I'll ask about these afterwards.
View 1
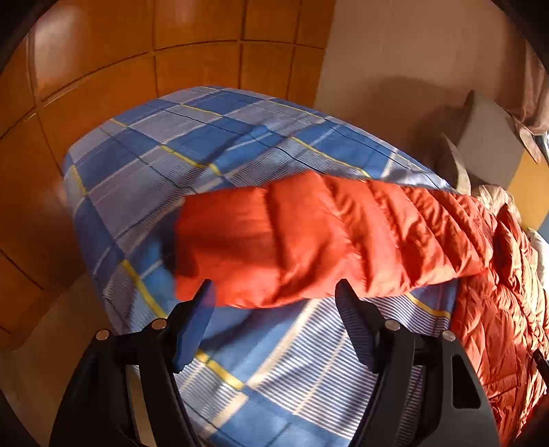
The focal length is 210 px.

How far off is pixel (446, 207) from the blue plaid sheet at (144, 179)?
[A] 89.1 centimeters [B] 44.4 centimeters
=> [B]
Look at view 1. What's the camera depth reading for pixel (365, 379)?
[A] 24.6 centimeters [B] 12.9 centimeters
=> [B]
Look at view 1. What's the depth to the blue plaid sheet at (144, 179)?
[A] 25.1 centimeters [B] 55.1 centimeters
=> [A]
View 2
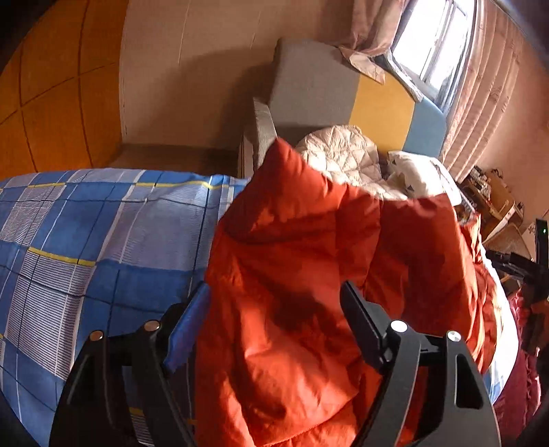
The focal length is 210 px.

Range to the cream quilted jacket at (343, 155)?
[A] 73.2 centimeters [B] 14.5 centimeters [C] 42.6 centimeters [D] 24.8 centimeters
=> [A]
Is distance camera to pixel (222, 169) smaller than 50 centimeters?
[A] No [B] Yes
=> [A]
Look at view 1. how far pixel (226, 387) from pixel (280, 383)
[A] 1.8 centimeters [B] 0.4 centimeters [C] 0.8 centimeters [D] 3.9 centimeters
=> [D]
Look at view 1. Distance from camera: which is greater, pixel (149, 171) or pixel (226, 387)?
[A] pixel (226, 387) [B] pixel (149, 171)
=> [B]
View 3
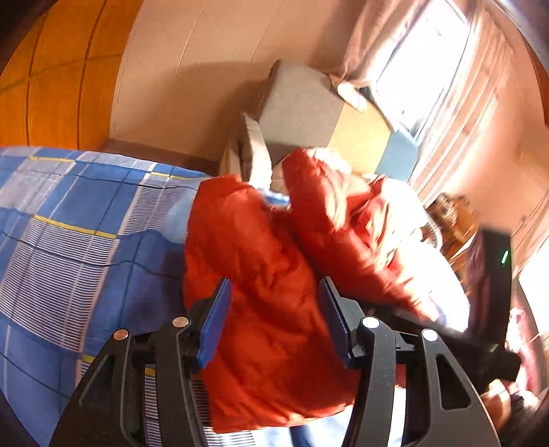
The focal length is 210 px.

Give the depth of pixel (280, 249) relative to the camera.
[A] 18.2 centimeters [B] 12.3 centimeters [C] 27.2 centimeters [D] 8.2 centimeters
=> [A]
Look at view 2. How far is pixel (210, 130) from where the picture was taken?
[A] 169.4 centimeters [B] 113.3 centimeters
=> [B]
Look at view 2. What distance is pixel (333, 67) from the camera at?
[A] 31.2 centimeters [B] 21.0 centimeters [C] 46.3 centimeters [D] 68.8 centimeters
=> [D]
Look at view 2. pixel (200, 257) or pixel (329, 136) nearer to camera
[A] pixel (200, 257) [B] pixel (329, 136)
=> [A]
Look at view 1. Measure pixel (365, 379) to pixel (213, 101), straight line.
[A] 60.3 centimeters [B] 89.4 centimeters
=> [A]
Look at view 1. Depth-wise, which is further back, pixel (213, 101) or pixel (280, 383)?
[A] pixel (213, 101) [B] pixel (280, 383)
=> [A]
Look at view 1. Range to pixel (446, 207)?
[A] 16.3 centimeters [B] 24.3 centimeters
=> [B]
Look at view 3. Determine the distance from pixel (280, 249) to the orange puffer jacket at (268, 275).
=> 2.9 centimeters
